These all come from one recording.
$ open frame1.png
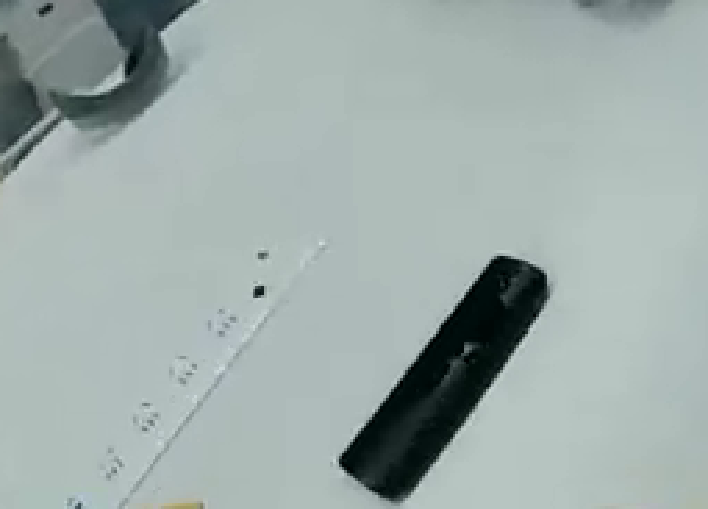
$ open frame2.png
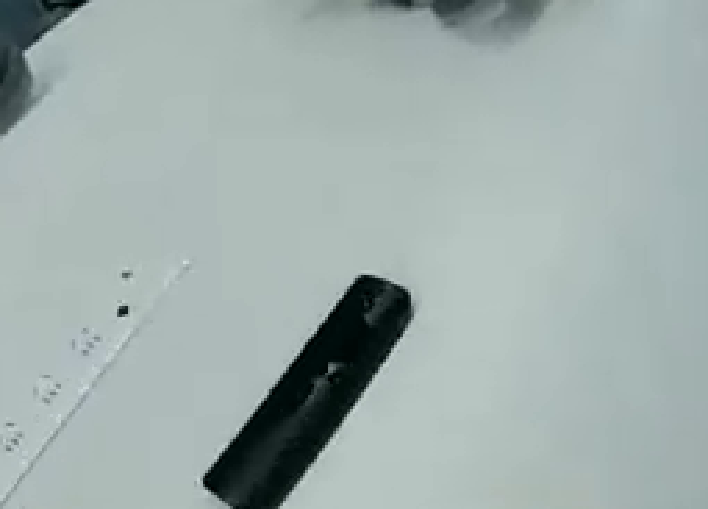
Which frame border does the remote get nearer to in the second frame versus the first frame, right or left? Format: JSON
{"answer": "left"}
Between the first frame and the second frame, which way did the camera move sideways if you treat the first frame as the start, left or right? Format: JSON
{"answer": "right"}
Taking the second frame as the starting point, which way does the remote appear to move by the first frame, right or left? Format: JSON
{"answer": "right"}
